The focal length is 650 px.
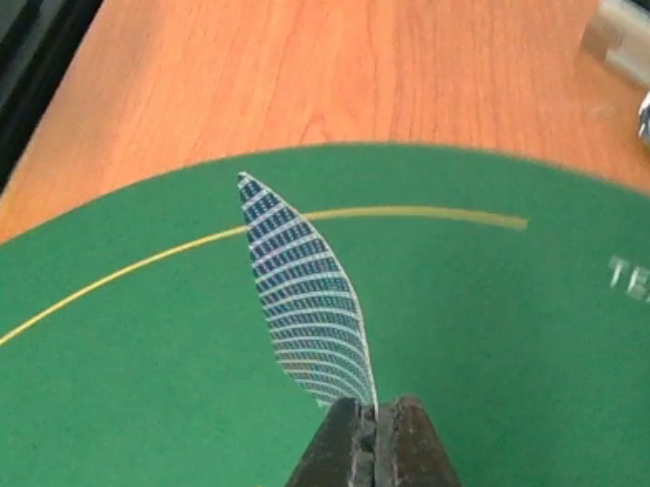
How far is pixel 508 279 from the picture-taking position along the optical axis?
0.819 ft

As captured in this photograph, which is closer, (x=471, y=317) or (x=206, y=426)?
(x=206, y=426)

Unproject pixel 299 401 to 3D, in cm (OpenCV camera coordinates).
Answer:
(-0.8, 5.3, 22.2)

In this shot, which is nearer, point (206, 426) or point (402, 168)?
point (206, 426)

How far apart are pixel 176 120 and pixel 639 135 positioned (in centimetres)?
21.0

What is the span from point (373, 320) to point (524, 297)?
5.9 centimetres

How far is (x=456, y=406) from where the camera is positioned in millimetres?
222

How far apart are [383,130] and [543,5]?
0.137m

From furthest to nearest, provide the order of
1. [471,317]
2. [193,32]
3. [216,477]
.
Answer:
[193,32]
[471,317]
[216,477]

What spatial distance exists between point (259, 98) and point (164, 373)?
134 mm

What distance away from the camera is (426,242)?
25.7 centimetres

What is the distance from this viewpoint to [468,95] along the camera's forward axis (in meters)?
0.306

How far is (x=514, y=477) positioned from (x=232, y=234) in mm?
134

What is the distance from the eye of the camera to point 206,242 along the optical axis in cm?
25.4

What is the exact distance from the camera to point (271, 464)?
211 mm

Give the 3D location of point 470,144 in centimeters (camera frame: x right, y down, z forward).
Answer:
(6.6, -4.5, 28.9)

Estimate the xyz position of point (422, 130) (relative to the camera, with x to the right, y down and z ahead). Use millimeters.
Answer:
(44, -52, 292)

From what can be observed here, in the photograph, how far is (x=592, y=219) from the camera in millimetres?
266

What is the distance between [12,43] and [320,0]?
151 mm

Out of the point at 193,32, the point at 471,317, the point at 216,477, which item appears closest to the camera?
the point at 216,477

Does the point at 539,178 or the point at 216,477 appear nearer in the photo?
the point at 216,477

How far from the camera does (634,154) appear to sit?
290 millimetres

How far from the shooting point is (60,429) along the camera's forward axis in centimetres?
21.5
